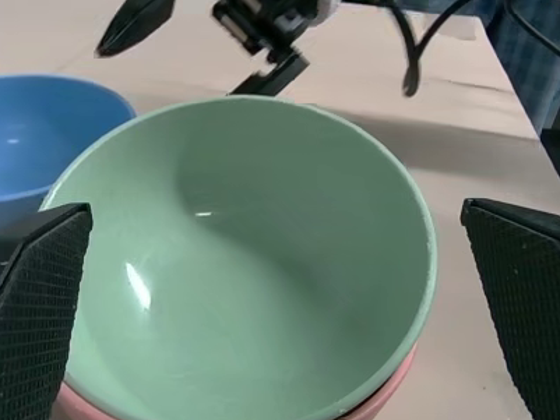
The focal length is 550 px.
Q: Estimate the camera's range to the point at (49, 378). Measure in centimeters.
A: 7.8 centimeters
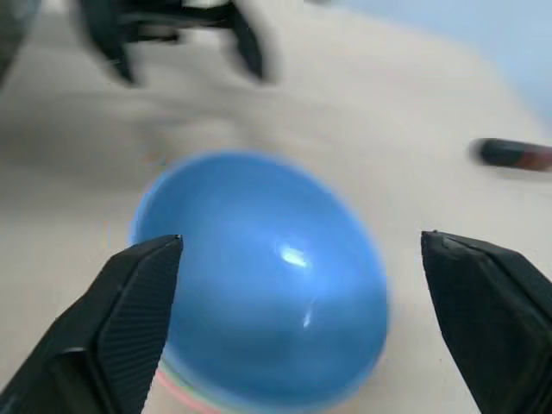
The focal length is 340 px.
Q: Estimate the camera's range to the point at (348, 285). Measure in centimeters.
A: 21.3 centimeters
